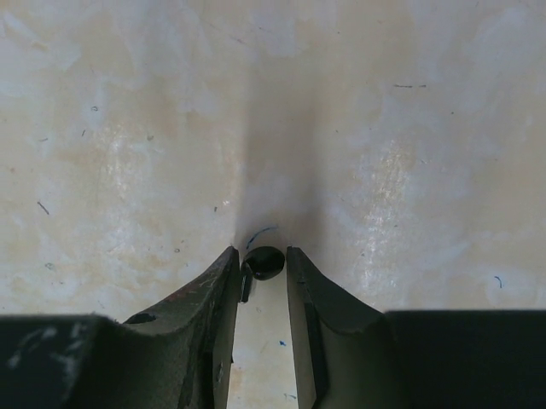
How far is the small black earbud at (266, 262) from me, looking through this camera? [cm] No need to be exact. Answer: 15
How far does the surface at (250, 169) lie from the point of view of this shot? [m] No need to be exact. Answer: 0.14
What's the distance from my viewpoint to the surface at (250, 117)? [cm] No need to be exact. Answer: 14
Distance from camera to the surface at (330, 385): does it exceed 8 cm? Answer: Nope
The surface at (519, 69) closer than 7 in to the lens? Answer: Yep
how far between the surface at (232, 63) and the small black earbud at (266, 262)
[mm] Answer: 83
